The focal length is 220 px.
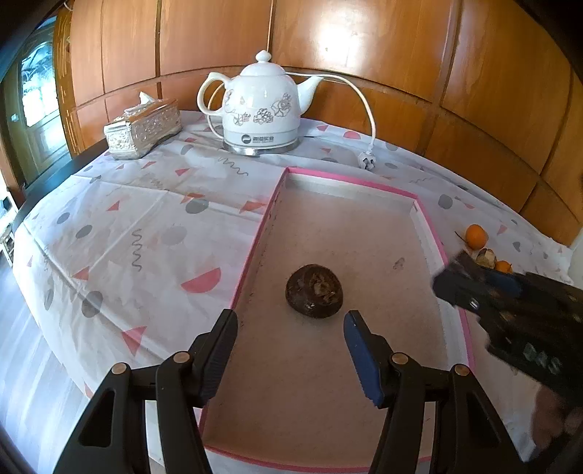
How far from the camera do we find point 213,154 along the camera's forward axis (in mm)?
350

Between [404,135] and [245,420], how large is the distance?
55.3 centimetres

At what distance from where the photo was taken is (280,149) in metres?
0.374

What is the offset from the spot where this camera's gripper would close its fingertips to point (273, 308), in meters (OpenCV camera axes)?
(-0.012, 0.008, 0.041)

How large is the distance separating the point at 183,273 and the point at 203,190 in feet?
0.452

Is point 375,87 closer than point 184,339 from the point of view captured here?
No

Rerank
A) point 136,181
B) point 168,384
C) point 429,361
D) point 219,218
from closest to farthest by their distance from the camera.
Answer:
point 168,384, point 429,361, point 219,218, point 136,181

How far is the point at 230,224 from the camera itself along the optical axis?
0.237 metres

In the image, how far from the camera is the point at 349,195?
28.3 cm

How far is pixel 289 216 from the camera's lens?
248 mm

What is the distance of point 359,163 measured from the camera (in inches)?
14.50

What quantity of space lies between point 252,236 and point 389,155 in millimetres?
367

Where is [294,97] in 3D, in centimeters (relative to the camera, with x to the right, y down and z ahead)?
(0.9, -26.8, 31.5)

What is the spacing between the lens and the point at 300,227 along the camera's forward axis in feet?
0.777

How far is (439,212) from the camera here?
0.303 meters

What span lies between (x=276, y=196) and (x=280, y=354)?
161 mm

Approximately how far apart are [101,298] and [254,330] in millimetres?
155

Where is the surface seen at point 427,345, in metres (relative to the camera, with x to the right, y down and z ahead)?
(0.120, 0.080, 0.155)

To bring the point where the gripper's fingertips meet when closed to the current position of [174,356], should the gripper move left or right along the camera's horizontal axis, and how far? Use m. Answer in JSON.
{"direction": "left", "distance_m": 0.042}

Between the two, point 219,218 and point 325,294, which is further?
point 219,218

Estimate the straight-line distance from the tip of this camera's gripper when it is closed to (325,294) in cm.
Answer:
3.9

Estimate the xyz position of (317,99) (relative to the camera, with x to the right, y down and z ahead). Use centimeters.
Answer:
(6.3, -34.5, 41.1)

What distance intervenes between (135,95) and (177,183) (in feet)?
1.986

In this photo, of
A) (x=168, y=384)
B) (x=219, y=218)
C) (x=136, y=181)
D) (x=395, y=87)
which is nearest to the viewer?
(x=168, y=384)

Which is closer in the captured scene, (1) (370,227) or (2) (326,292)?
(2) (326,292)

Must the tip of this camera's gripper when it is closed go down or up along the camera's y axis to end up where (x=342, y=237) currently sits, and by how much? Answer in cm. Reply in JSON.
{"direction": "up", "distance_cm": 5.2}

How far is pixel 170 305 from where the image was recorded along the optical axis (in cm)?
16.4
